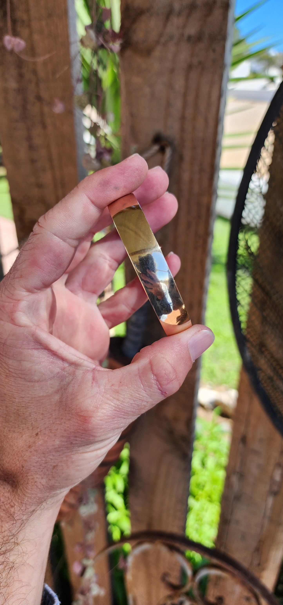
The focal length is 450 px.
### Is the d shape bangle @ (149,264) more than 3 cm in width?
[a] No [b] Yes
[a]

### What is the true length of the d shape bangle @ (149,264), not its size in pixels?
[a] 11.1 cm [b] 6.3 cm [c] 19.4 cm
[b]

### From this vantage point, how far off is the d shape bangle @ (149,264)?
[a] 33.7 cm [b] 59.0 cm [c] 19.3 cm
[c]

